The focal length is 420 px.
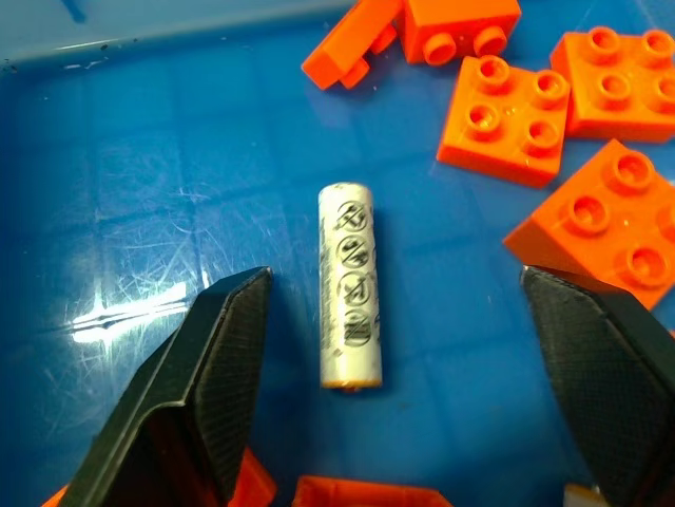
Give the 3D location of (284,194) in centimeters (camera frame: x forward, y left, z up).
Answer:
(11.5, 1.4, 1.6)

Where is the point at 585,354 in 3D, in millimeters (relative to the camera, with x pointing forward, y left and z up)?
(75, -46, -18)

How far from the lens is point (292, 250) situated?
0.11 m

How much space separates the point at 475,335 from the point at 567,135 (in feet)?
0.22

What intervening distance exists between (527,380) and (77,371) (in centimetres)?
10.8

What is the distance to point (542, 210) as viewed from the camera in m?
0.10

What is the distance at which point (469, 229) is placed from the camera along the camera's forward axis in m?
0.11

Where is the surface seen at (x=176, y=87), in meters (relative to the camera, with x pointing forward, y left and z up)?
(0.121, 0.046, 0.049)

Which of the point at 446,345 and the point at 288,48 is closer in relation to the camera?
the point at 446,345

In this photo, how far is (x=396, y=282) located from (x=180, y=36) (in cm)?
9.8

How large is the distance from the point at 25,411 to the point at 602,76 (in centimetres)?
16.9

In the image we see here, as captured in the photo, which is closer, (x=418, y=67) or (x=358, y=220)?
(x=358, y=220)

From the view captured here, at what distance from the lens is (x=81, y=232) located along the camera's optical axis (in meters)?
0.11

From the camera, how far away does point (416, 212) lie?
0.11m

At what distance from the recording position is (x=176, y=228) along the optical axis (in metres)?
0.11

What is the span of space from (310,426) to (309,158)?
70 millimetres

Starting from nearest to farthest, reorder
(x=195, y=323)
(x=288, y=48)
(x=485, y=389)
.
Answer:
1. (x=195, y=323)
2. (x=485, y=389)
3. (x=288, y=48)

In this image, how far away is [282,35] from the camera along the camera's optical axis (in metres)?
0.13

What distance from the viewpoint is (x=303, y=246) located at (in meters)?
0.11

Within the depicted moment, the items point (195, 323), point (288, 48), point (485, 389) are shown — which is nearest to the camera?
point (195, 323)

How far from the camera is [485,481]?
0.09 m

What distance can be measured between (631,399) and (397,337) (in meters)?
0.05

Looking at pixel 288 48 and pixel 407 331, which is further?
pixel 288 48
